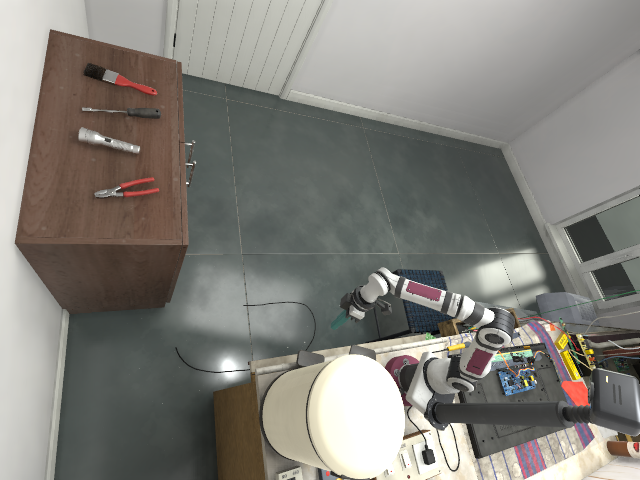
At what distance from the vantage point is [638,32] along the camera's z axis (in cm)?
273.7

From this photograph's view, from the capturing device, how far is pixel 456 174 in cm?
335.9

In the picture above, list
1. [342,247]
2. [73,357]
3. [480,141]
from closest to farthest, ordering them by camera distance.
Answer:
[73,357]
[342,247]
[480,141]

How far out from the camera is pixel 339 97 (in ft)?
9.217

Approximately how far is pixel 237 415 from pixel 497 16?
292.5 cm

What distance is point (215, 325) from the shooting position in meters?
1.771

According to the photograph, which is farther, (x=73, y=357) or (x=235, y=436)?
(x=73, y=357)

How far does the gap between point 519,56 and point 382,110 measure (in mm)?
1146

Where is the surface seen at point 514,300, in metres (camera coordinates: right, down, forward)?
(1.698, 0.528, 2.953)

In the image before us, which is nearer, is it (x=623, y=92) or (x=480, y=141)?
(x=623, y=92)

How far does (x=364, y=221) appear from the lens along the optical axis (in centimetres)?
254.8

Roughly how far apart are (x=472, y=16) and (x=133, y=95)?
2.303 m

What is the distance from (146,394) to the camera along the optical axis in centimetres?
152.1

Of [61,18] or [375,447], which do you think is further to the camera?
[61,18]

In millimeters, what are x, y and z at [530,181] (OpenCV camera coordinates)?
(2304, -640, 3702)

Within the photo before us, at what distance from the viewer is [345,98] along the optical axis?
2832 mm

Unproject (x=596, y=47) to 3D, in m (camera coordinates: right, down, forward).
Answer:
(2.294, -1.597, 2.806)

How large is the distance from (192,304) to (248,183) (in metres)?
0.868

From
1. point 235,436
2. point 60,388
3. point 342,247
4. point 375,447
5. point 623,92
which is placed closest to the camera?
point 375,447

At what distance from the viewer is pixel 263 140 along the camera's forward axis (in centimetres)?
243.4

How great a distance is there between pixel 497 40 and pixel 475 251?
5.476 feet

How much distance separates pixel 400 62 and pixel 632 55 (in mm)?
2154

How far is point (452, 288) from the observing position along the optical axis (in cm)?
267.1
